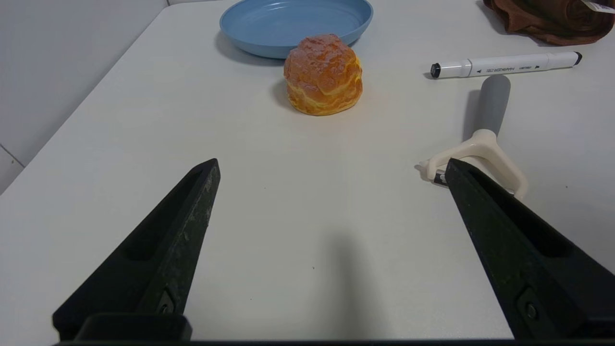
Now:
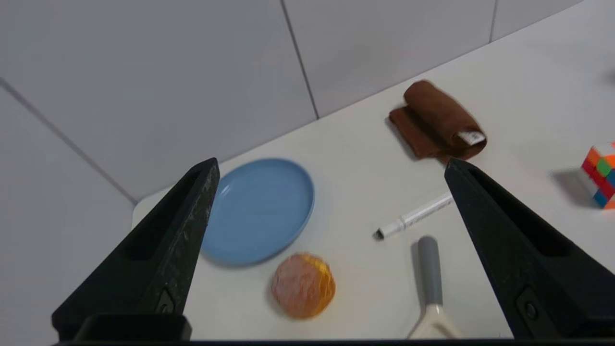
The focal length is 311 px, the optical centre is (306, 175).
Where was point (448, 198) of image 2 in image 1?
[539, 58]
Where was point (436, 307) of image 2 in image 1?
[488, 133]
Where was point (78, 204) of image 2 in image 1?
out of view
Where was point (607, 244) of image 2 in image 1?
out of view
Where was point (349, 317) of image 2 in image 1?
[365, 125]
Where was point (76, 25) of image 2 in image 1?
out of view
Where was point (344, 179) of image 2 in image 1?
[407, 30]
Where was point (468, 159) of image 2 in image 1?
[575, 43]
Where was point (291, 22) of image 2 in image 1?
out of view
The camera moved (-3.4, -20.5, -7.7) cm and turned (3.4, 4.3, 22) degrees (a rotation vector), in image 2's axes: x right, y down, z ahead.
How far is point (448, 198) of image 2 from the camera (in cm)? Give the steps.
In image 1: (539, 58)
Lens distortion: small
Corrected for the turn = (539, 58) rotated by (-3.4, -4.3, -22) degrees = (448, 15)
Shift in y = 15 − 198 = -183 px
Pixels from centre = 15 − 175 = -160 px
Depth = (focal length × move down − pixels from centre × move ahead) / shift = (311 × (-20.5) − (-160) × (-7.7)) / (-183) = (-6375.5 − 1232) / (-183) = -7607.5 / (-183) = 41.6 cm
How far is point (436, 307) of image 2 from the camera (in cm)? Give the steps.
In image 1: (488, 133)
Lens distortion: small
Corrected for the turn = (488, 133) rotated by (-3.4, -4.3, -22) degrees = (433, 95)
Shift in y = 95 − 307 = -212 px
Pixels from centre = 95 − 175 = -80 px
Depth = (focal length × move down − pixels from centre × move ahead) / shift = (311 × (-20.5) − (-80) × (-7.7)) / (-212) = (-6375.5 − 616) / (-212) = -6991.5 / (-212) = 33.0 cm
